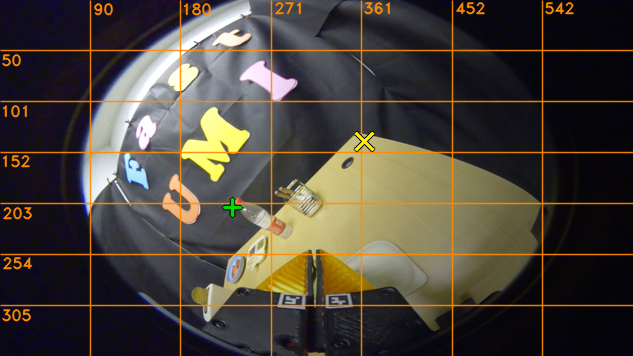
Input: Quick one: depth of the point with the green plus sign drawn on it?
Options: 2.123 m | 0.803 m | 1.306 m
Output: 0.803 m
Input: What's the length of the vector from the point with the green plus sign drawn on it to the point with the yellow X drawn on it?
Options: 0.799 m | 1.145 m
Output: 0.799 m
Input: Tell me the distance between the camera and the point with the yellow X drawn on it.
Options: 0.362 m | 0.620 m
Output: 0.620 m
